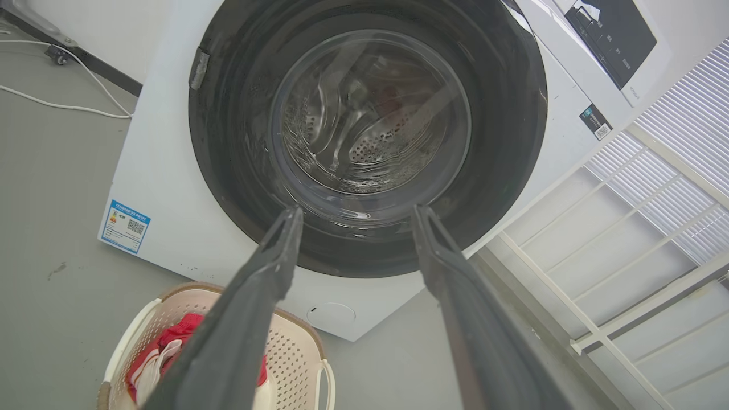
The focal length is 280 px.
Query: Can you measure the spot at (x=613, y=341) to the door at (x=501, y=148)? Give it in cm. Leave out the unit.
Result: 178.8
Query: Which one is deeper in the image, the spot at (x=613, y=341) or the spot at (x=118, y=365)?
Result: spot at (x=613, y=341)
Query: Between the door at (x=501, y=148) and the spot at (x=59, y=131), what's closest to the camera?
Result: door at (x=501, y=148)
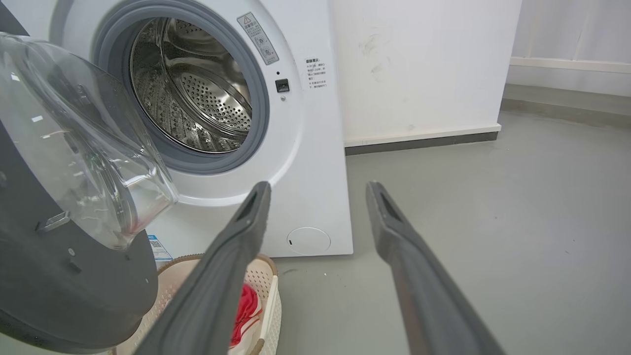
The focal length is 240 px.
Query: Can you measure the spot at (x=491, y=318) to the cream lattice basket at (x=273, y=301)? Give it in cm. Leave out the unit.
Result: 46.3
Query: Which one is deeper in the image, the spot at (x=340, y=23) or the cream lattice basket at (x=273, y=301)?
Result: spot at (x=340, y=23)
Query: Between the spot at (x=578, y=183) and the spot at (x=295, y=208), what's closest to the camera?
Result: spot at (x=295, y=208)
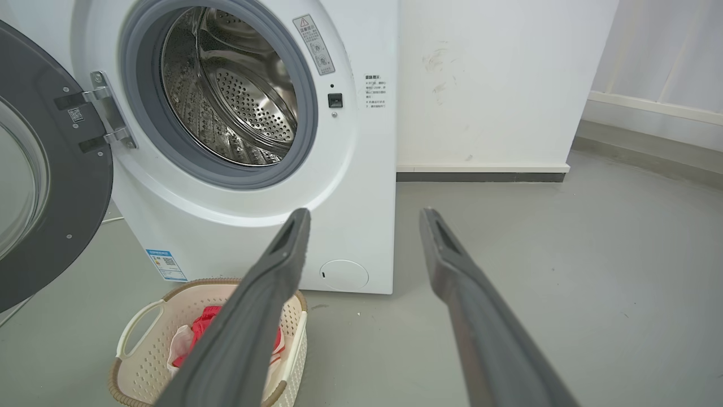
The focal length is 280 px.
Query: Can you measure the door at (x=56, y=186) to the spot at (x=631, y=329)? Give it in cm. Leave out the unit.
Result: 115.2
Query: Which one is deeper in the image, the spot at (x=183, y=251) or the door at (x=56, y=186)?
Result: spot at (x=183, y=251)
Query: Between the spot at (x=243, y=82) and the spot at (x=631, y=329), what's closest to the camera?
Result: spot at (x=631, y=329)
